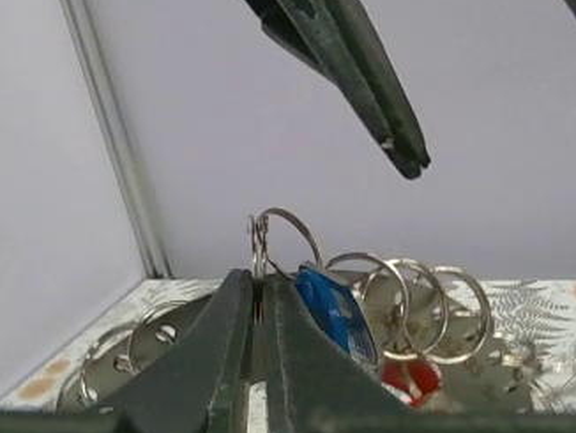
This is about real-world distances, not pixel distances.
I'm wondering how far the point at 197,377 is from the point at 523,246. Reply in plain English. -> My estimate is 76.4 cm.
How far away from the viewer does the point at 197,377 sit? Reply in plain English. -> Around 8.9 cm.
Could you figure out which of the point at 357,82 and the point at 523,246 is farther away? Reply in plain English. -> I think the point at 523,246.
